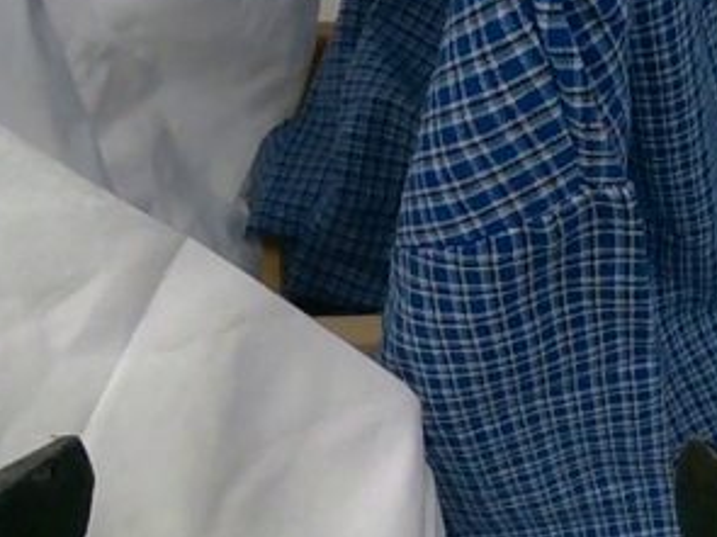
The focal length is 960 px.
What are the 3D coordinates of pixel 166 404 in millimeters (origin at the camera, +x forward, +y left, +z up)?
(193, 39, -28)

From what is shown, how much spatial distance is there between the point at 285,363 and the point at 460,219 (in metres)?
0.051

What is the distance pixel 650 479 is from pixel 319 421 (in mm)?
101

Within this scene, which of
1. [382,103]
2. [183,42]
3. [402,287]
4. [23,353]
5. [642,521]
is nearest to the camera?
[23,353]

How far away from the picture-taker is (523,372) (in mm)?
226

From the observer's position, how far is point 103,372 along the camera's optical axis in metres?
0.187

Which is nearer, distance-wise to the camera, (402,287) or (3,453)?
(3,453)

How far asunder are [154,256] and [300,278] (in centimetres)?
33.5

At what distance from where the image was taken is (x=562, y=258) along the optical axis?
20.2 centimetres

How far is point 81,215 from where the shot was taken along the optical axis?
0.590 ft

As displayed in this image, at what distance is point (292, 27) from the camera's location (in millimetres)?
565

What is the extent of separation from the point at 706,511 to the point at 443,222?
0.084 metres

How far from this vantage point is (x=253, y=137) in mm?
605

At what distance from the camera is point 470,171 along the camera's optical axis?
18.6 cm

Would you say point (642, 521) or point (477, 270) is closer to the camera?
point (477, 270)

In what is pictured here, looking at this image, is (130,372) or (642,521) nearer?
(130,372)

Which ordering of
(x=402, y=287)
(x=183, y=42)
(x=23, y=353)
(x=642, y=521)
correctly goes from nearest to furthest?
(x=23, y=353) < (x=402, y=287) < (x=642, y=521) < (x=183, y=42)

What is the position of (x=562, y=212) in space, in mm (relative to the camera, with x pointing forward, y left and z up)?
(190, -41, 11)

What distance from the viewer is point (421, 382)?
0.749ft

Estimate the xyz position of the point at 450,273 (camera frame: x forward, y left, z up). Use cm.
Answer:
(20.4, -2.0, -0.1)

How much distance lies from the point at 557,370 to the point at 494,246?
4.8 cm

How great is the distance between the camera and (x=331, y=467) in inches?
8.61

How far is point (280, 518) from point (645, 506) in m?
0.112
